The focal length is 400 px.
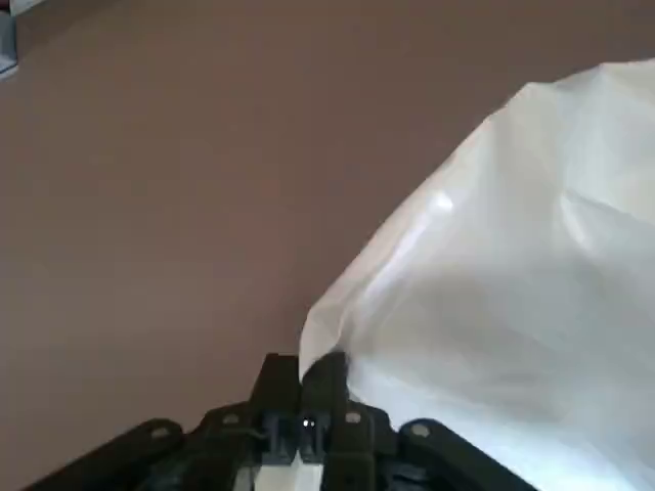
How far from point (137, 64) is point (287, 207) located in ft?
0.495

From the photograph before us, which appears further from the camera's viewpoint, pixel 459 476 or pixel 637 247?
pixel 637 247

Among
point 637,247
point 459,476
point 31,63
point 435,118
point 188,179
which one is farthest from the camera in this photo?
point 31,63

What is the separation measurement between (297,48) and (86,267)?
0.195 metres

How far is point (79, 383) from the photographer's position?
257 millimetres

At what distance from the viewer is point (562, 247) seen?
6.09 inches

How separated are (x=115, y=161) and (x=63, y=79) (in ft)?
0.283

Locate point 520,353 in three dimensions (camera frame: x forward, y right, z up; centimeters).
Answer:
(15.9, 7.7, -4.2)

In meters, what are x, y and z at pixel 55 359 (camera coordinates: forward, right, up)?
(0.266, -0.187, -0.075)

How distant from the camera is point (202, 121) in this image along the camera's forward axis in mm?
235

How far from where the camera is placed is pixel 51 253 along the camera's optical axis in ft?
0.904

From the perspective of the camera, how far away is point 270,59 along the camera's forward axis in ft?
0.722

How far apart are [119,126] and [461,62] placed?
0.705ft

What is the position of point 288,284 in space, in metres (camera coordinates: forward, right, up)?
(0.206, -0.022, -0.018)

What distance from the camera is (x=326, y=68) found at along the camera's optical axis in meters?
0.207

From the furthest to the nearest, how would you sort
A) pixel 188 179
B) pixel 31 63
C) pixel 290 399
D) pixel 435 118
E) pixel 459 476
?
pixel 31 63 > pixel 188 179 > pixel 435 118 > pixel 290 399 > pixel 459 476

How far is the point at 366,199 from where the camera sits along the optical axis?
193 millimetres

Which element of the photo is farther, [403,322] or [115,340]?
[115,340]

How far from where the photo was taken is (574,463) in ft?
0.500

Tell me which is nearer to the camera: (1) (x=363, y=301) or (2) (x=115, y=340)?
(1) (x=363, y=301)

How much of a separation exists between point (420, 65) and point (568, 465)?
0.601 feet

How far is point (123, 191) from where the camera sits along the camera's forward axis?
0.835 feet

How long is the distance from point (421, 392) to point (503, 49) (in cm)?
15.4
